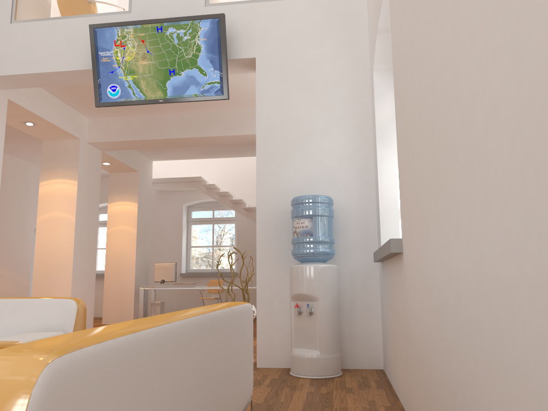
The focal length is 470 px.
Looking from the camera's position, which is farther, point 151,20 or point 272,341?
point 151,20

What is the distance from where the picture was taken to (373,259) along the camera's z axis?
14.1ft

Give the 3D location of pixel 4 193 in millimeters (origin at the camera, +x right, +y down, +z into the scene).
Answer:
(-5387, -230, 9489)

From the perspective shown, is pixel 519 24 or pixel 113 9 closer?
pixel 519 24

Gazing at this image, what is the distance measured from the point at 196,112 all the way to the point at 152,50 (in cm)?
267

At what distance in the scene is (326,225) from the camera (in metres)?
4.02

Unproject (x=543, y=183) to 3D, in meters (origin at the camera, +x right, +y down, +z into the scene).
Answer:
(0.49, -0.04, 0.86)

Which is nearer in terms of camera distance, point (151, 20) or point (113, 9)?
point (151, 20)

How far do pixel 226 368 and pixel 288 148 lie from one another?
3.00m

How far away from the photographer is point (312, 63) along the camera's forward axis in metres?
4.68

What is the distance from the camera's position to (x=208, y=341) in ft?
5.12

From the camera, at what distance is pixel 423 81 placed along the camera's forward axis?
196 cm

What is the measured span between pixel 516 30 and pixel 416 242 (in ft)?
4.60

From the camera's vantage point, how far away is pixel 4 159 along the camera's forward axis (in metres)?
9.50

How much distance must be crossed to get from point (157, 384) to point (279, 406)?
2.04 m

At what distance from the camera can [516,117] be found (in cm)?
98

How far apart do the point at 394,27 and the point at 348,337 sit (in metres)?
2.65

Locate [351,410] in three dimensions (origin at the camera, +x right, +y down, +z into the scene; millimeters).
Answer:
(459, 1217, 2814)

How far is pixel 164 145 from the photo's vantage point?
7.78m

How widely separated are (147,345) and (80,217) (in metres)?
6.83

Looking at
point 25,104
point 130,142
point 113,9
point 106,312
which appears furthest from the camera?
point 106,312

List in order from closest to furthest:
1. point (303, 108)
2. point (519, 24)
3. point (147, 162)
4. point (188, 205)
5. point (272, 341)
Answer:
point (519, 24), point (272, 341), point (303, 108), point (147, 162), point (188, 205)

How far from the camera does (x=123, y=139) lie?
7.49m
